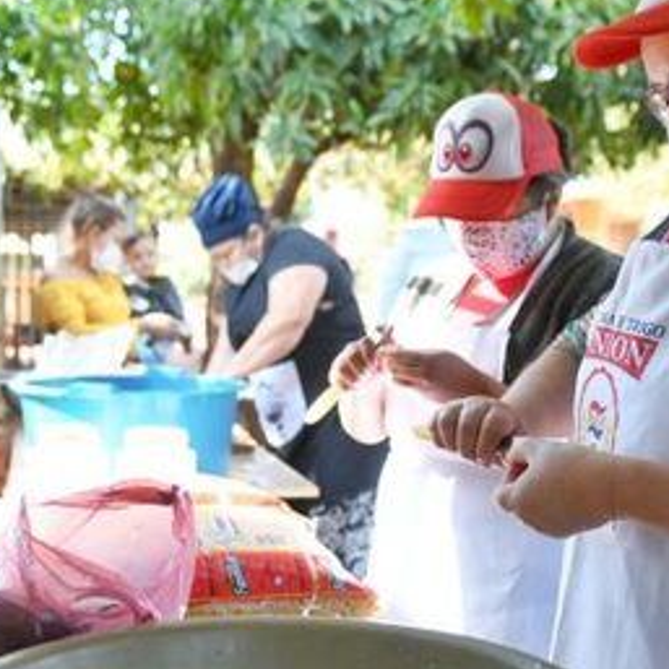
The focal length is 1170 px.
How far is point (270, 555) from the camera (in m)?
1.70
